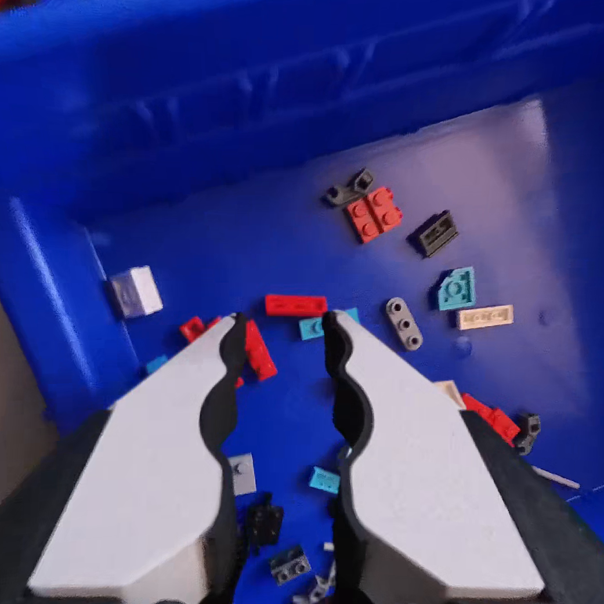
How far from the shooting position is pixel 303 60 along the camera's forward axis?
0.112 metres

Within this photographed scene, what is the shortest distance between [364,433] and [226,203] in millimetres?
119

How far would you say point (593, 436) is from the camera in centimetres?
21.9

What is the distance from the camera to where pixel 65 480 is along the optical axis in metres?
0.074

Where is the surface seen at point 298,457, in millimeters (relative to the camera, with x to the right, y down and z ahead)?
(-2, 68, 191)

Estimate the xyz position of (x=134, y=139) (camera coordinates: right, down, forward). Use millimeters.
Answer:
(-41, -38, 121)

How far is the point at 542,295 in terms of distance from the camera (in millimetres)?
210

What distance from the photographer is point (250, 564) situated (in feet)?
0.619

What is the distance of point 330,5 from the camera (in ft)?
0.314

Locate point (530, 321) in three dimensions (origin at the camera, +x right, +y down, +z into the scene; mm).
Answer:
(101, 11, 210)

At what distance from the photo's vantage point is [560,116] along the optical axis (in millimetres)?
208

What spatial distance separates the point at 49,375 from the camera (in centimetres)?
12.6

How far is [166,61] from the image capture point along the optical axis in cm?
9.5
